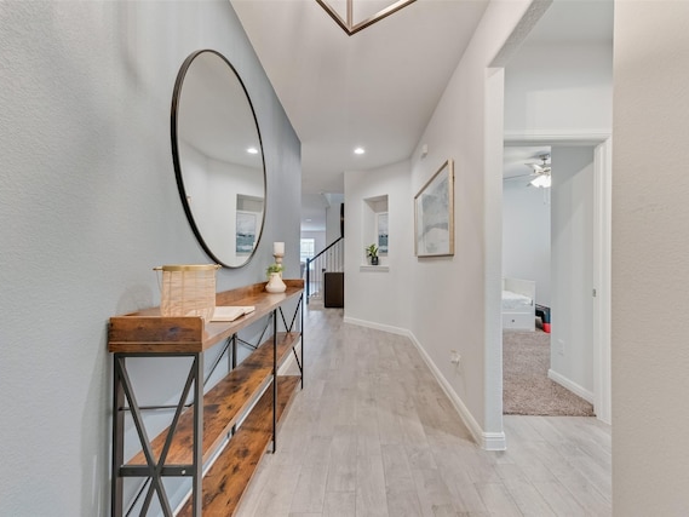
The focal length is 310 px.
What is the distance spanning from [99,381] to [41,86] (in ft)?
2.44

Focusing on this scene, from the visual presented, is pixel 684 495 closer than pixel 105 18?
Yes

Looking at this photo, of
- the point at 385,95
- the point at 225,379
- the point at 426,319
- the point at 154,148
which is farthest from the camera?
the point at 426,319

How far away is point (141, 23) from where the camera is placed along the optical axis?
1.06 meters

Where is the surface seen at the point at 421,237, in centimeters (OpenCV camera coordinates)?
(91, -24, 350)

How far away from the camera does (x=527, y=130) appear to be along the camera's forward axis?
2.21 meters

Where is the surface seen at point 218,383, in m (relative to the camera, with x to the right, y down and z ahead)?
(-0.66, 0.66, 1.66)

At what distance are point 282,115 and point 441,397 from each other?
113 inches

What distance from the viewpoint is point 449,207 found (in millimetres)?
2411

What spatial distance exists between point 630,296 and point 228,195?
175 cm

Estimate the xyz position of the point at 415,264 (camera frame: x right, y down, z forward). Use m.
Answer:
(0.95, 0.08, 3.97)

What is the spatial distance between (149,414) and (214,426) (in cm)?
22

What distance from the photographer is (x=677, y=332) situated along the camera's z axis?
2.09 ft

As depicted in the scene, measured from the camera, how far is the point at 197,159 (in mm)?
1425

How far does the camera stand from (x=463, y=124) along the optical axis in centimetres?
217

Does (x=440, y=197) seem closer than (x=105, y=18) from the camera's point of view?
No

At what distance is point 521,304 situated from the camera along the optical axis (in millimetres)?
4639

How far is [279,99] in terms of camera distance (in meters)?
2.78

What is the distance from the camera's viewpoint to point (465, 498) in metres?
1.40

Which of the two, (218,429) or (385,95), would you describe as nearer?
(218,429)

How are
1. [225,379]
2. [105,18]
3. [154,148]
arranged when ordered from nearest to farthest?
[105,18] < [154,148] < [225,379]

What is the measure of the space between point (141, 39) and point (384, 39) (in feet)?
4.86

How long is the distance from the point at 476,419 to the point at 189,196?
2.03 meters
